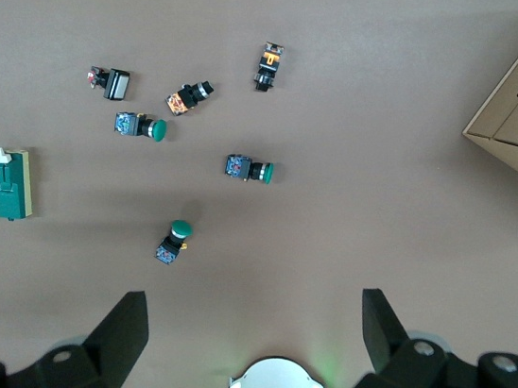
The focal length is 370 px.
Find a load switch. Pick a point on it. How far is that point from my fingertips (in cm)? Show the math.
Where the fingertips would meet: pixel (255, 295), depth: about 16.4 cm
Load switch: pixel (9, 183), depth: about 62.8 cm
Ahead = object depth - fingertip depth = 62.8 - 16.4 = 46.4 cm
Right of the fingertips: about -45.6 cm
Down from the fingertips: about -2.4 cm
Distance = sqrt(ahead^2 + right^2 + down^2) = sqrt(46.4^2 + (-45.6)^2 + (-2.4)^2) = 65.1 cm
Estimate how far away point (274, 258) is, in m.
0.681
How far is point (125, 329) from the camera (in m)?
0.128
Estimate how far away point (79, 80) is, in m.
0.628
